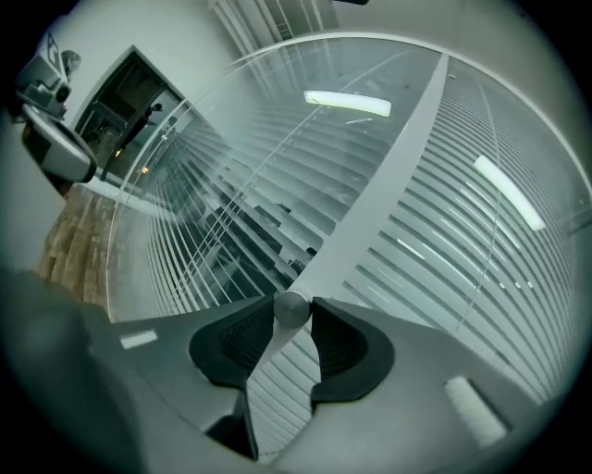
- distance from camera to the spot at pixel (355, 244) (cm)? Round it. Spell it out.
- Eleven centimetres
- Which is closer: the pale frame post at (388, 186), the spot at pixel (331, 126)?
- The pale frame post at (388, 186)
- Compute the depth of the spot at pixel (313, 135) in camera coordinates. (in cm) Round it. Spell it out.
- Twenty centimetres
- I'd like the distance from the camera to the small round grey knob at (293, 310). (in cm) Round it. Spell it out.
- Ten centimetres
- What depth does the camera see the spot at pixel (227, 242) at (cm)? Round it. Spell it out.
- Twenty centimetres
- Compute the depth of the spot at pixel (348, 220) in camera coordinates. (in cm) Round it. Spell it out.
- Twelve centimetres
